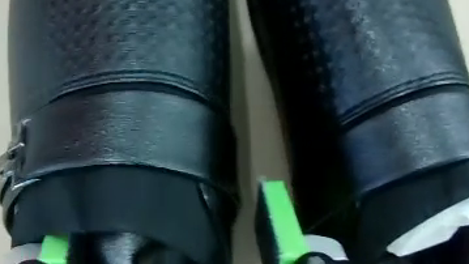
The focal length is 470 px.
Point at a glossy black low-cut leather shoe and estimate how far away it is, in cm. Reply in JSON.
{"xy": [119, 35], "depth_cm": 13.7}
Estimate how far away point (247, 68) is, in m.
0.206
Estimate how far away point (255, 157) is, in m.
0.211
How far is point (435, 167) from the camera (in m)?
0.116
